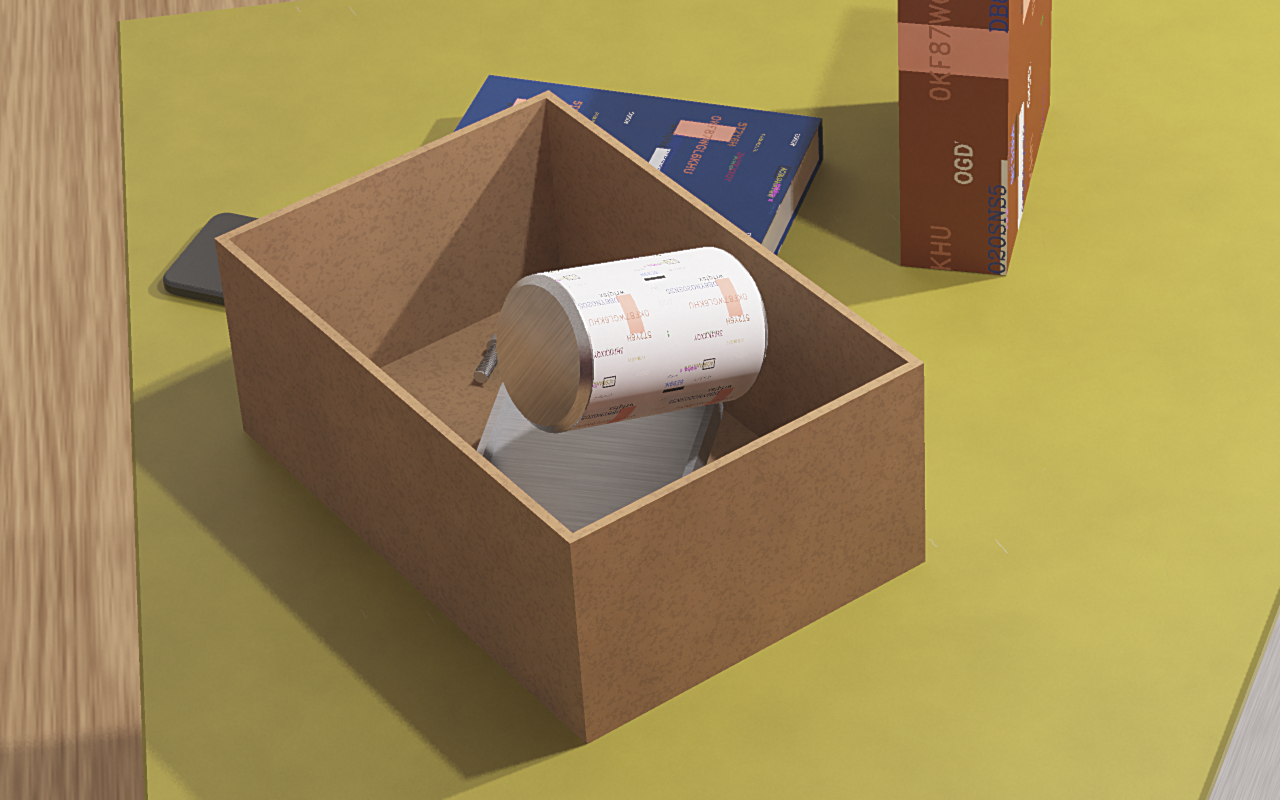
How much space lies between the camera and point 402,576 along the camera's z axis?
70.89 inches

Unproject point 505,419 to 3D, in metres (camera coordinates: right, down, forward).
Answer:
(-0.066, 0.010, 1.838)

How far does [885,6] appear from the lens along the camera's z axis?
2182mm

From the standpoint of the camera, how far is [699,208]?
1822 millimetres

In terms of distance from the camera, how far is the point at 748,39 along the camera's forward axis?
2161 mm

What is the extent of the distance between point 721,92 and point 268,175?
26.1 cm

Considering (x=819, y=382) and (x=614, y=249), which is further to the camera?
(x=614, y=249)

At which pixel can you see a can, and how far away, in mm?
(631,339), 1705 mm

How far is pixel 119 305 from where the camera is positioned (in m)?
3.214

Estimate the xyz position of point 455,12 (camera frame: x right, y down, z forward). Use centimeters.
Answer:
(-10.9, -22.8, 220.1)

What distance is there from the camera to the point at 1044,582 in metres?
1.772

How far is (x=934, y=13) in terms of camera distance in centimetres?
187.6

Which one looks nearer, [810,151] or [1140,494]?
[1140,494]

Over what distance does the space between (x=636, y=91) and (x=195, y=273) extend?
290 mm

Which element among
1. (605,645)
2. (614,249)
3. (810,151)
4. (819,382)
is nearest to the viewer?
(605,645)

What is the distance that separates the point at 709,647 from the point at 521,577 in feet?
0.324

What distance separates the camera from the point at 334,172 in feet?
6.812

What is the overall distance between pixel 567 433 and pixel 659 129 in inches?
11.03
